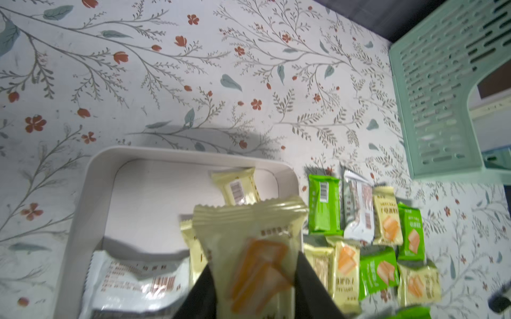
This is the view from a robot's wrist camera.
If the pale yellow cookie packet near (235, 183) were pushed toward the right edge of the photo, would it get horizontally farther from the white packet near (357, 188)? no
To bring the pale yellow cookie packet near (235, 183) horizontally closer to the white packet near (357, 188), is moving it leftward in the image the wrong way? yes
